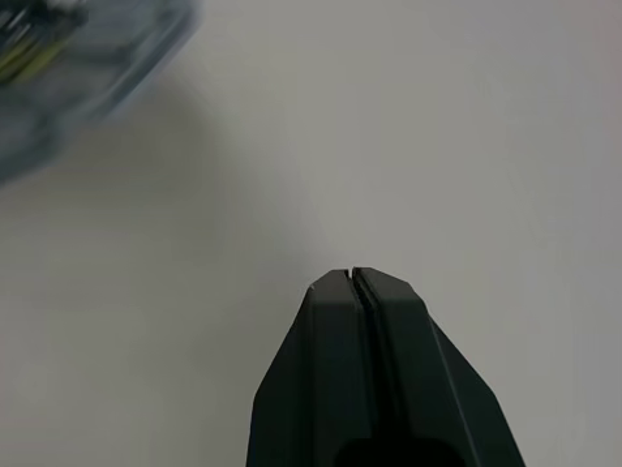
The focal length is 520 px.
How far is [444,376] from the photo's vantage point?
6.5 centimetres

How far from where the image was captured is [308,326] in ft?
0.240

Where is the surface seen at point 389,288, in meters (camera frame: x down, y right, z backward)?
(0.009, 0.012, -0.080)

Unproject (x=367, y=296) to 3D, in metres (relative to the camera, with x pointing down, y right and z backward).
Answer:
(0.010, 0.009, -0.079)

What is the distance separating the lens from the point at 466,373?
69 millimetres

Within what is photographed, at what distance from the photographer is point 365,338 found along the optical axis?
73 mm

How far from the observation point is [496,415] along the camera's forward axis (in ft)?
0.211

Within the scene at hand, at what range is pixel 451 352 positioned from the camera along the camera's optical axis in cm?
7.2

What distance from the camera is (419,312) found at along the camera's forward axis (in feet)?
0.242

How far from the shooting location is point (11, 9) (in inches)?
5.11

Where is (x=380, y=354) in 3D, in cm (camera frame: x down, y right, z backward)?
(1.6, 0.9, -6.9)

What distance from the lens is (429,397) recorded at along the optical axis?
0.205 feet
